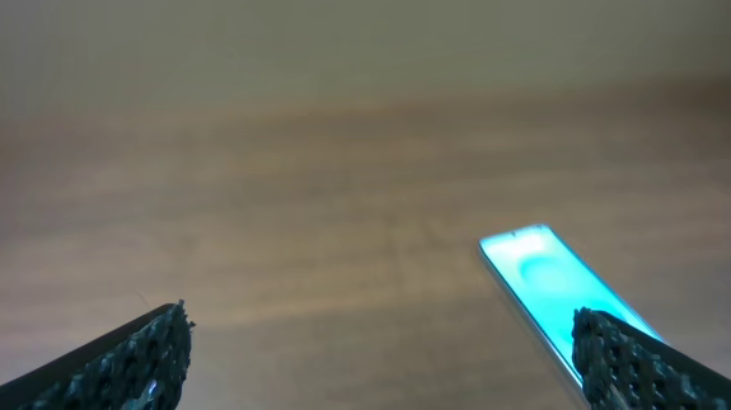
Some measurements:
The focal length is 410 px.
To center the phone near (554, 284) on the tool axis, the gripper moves 12.2 centimetres to the right and 12.8 centimetres down.
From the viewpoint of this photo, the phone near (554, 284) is 30.2 centimetres away.
